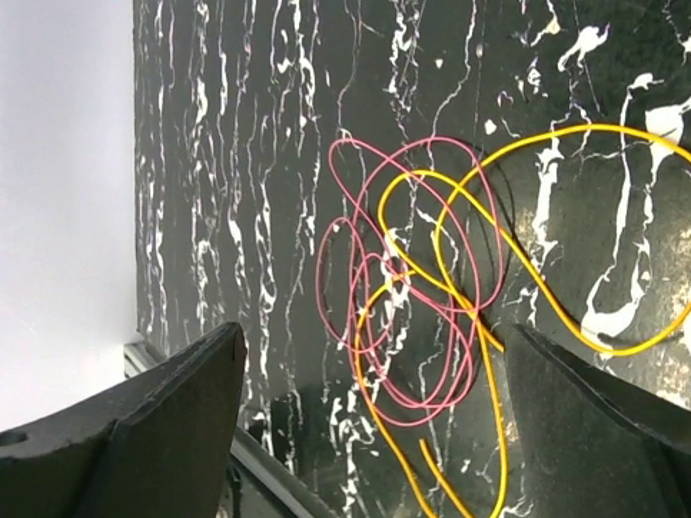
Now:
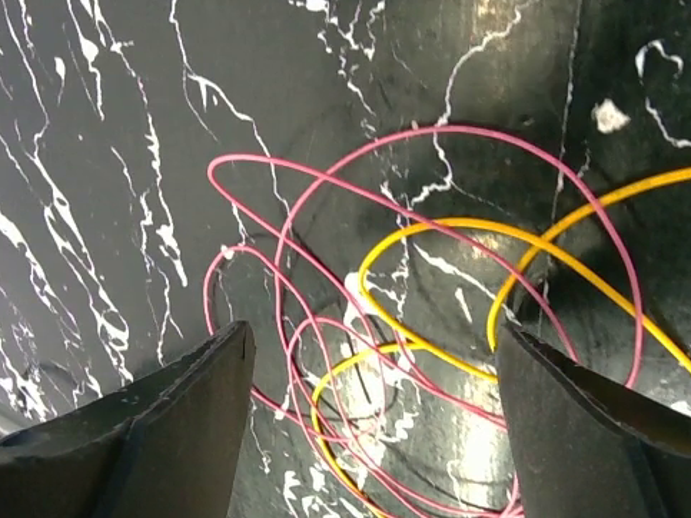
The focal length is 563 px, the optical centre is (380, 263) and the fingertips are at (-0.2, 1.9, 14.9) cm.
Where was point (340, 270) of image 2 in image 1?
[384, 229]
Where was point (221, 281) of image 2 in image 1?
[329, 247]
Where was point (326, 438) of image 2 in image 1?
[359, 352]
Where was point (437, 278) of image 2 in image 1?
[423, 225]
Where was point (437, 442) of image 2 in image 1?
[415, 349]
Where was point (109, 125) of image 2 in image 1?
[301, 160]
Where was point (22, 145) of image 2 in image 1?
[258, 177]
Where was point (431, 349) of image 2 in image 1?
[419, 271]
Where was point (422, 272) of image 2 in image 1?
[418, 223]
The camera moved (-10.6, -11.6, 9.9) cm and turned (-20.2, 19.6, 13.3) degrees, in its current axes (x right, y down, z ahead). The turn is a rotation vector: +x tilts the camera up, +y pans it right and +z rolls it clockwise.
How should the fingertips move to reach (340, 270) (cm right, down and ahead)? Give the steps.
Match in image 1: (384, 229)
Lens distortion: small
With the camera's turn undone = (384, 229) rotated by (20.2, -19.6, -13.3) degrees = (139, 32)
Parallax in y = 32 - 270 = -238 px
Pixels from centre = 32 - 263 = -231 px
Depth = (focal length * move down - pixels from centre * move ahead) / parallax = (563 * (-11.6) - (-231) * 9.9) / (-238) = (-6530.8 - (-2286.9)) / (-238) = -4243.9 / (-238) = 17.8 cm
Right of the camera = (x - centre x) * depth / focal length = (340 - 380) * 17.8 / 563 = -1.3 cm
Down from the camera = (y - centre y) * depth / focal length = (270 - 263) * 17.8 / 563 = 0.2 cm
Offset = (right, down, depth) - fingertips = (-1.3, 0.2, 17.8) - (-0.2, 1.9, 14.9) = (-1.1, -1.7, 2.9) cm
Would closing now pinch that exact spot? no
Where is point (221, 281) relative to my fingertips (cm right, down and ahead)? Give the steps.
Match in image 1: (329, 247)
Lens distortion: small
With the camera's turn undone = (329, 247) rotated by (20.2, -19.6, -13.3) degrees = (78, 65)
Parallax in y = 65 - 281 = -216 px
Pixels from centre = 65 - 263 = -198 px
Depth = (focal length * move down - pixels from centre * move ahead) / parallax = (563 * (-11.6) - (-198) * 9.9) / (-216) = (-6530.8 - (-1960.2)) / (-216) = -4570.6 / (-216) = 21.2 cm
Right of the camera = (x - centre x) * depth / focal length = (221 - 380) * 21.2 / 563 = -6.0 cm
Down from the camera = (y - centre y) * depth / focal length = (281 - 263) * 21.2 / 563 = 0.7 cm
Offset = (right, down, depth) - fingertips = (-6.0, 0.7, 21.2) - (-0.2, 1.9, 14.9) = (-5.8, -1.2, 6.3) cm
Would closing now pinch that exact spot? no
